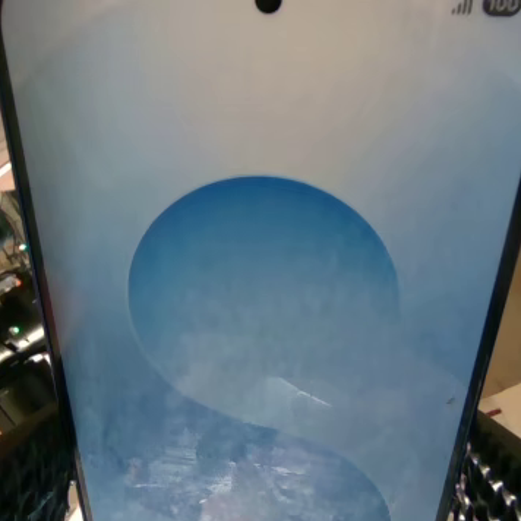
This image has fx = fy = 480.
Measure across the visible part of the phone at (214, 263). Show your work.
True size ≈ 7.6 cm
Edges: (34, 263), (512, 263)
Size in pixels = 512 - 34 = 478 px
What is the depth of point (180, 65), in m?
0.065
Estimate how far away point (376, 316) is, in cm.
7.8
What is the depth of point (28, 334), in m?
0.436
